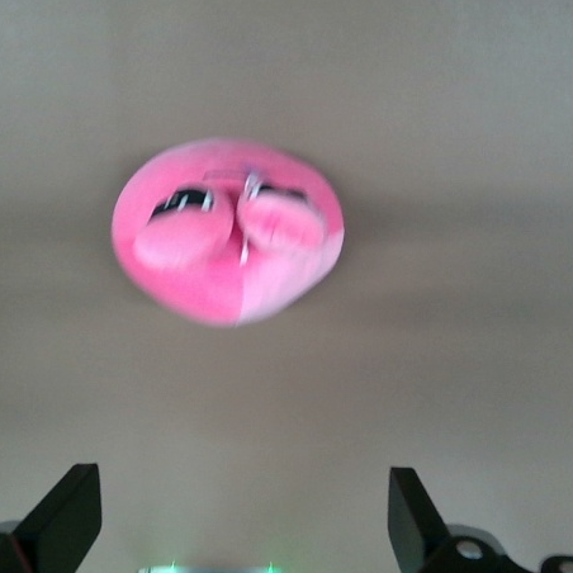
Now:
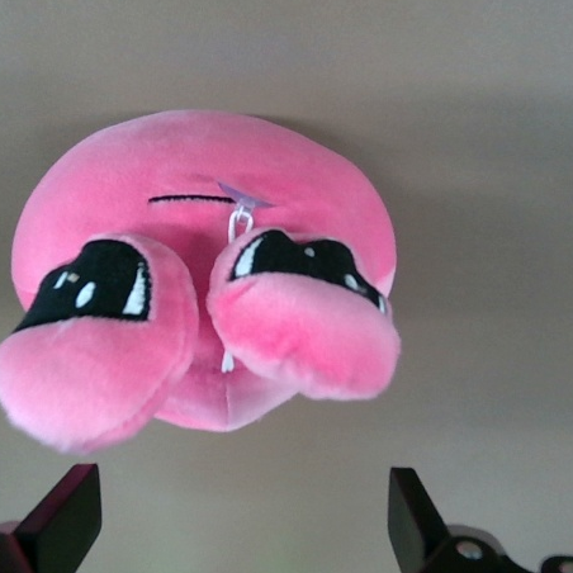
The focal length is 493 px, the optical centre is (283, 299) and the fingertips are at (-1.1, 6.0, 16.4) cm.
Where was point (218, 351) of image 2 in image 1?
[242, 250]
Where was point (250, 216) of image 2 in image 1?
[256, 177]
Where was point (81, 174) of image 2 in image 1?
[163, 167]
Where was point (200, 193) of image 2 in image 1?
[231, 169]
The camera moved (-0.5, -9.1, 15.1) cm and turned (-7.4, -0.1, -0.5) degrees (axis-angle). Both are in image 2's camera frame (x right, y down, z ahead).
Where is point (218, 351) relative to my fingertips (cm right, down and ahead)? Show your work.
Same point in image 1: (242, 250)
Lens distortion: small
With the camera's turn undone = (242, 250) rotated by (7.4, 0.1, 0.5) degrees = (243, 184)
Parallax in y = 184 − 351 = -167 px
Pixels from centre = 184 − 299 = -115 px
Depth = (focal length × move down − pixels from centre × move ahead) / parallax = (493 × (-9.1) − (-115) × 15.1) / (-167) = (-4486.3 − (-1736.5)) / (-167) = -2749.8 / (-167) = 16.5 cm
Right of the camera = (x − centre x) × depth / focal length = (218 − 283) × 16.5 / 493 = -2.2 cm
Down from the camera = (y − centre y) × depth / focal length = (351 − 299) × 16.5 / 493 = 1.7 cm
From the fingertips = (right, down, depth) − fingertips = (-2.2, 1.7, 16.5) − (-1.1, 6.0, 16.4) = (-1.1, -4.3, 0.1) cm
Between the fingers? no
